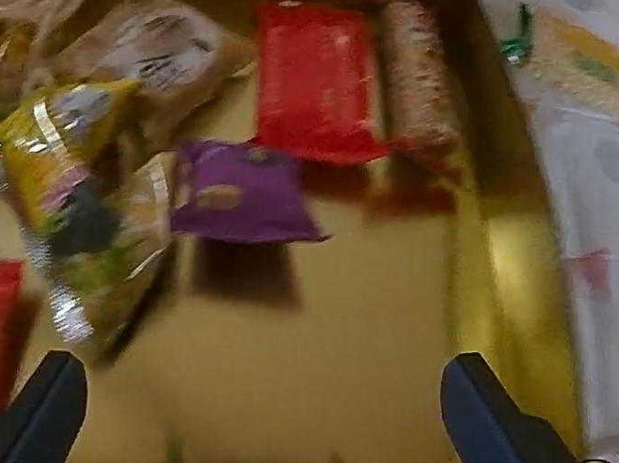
the red packet seen at x=314, y=103 or the gold tray seen at x=264, y=419 in front	gold tray
required jaw opening for the purple packet seen at x=238, y=190 (centimetres)	4.6
the purple packet seen at x=238, y=190 distance from lens (centimetres)	20.4
breadth of the red packet seen at x=314, y=103 (centimetres)	5.3
the red packet seen at x=314, y=103 distance from the purple packet seen at x=238, y=190 (centimetres)	7.2
